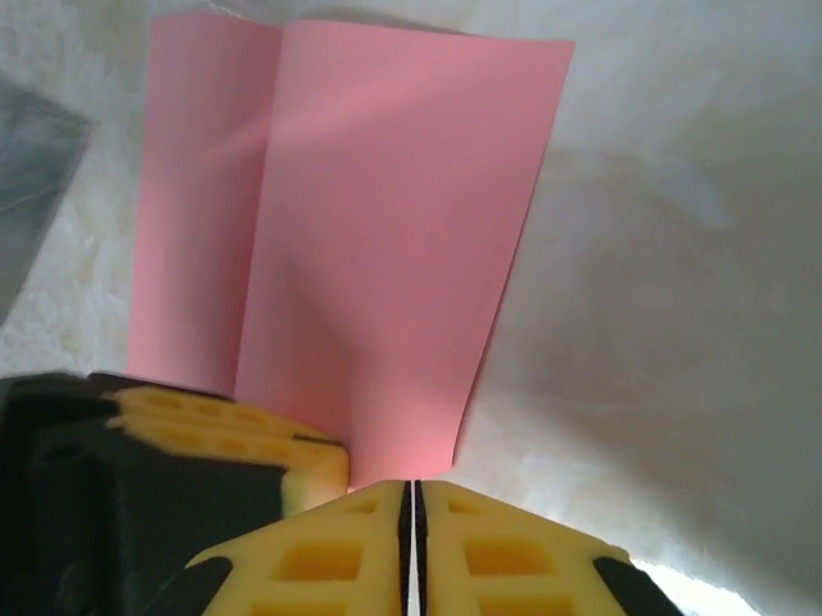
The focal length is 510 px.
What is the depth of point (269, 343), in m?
0.172
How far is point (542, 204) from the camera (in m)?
0.105
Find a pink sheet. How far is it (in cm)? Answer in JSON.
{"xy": [406, 135], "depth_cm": 12.6}
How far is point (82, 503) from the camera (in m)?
0.095
